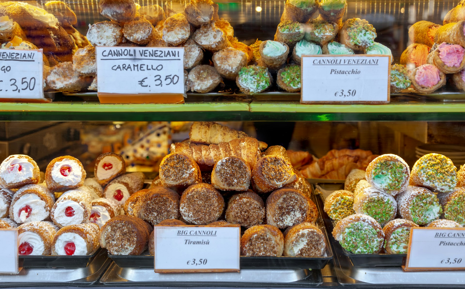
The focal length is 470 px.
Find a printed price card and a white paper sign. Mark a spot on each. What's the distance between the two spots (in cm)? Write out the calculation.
Printed price card: pixel (346, 78), depth ≈ 55.0 cm
White paper sign: pixel (140, 70), depth ≈ 56.0 cm
Difference across the image ≈ 24.3 cm
Depth difference = 56.0 - 55.0 = 1.0 cm
Distance = √(difference across the image² + depth difference²) = √(24.3² + 1.0²) = 24.3 cm
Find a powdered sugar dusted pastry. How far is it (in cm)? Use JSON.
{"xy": [289, 208], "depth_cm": 59.6}
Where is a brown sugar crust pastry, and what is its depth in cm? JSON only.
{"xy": [125, 235], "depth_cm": 57.7}
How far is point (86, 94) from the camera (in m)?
0.596
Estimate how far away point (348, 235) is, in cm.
57.9
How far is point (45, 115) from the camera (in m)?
0.574
